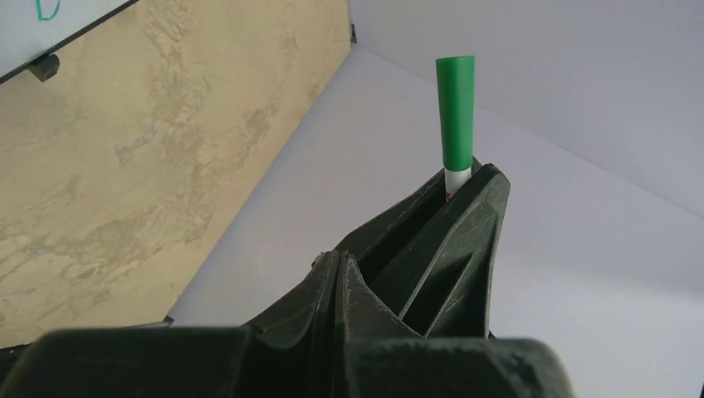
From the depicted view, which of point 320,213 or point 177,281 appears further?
point 320,213

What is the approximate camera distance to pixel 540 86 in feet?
2.218

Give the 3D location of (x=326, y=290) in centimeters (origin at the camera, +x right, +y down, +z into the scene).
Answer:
(-0.9, 2.6, 10.5)

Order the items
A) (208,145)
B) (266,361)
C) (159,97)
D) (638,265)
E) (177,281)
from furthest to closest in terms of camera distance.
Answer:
(638,265) → (177,281) → (208,145) → (159,97) → (266,361)

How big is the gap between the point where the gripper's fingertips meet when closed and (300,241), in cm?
60.6

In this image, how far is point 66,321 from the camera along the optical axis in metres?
0.452

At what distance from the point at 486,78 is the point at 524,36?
0.451 feet

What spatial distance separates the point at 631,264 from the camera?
2.367 ft

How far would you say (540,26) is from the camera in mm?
568

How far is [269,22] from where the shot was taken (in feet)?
1.646

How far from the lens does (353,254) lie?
0.487 ft

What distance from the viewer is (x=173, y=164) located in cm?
47.9

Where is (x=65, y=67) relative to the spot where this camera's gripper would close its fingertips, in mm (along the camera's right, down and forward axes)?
(-235, -136, 144)

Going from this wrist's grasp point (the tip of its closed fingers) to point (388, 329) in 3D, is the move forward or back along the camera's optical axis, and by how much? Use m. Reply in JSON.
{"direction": "back", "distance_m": 0.073}

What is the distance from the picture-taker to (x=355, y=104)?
81.5 cm

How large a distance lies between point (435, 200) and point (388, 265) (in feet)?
0.128

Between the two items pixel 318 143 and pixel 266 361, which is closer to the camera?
pixel 266 361

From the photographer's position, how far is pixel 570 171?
773mm

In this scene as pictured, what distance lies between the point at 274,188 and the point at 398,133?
0.299 m

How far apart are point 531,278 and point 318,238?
0.442 m

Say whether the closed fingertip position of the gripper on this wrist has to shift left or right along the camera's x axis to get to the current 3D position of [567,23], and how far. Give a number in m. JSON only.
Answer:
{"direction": "right", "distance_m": 0.329}

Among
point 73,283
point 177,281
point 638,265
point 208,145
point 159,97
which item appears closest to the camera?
point 159,97

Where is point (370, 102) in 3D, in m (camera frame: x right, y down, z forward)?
(0.030, -0.229, 0.817)

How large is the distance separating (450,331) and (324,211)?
23.47 inches

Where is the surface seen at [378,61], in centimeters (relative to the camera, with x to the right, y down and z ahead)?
(5.1, -33.2, 84.2)

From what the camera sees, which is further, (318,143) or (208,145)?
(318,143)

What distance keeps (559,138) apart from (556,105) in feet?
0.345
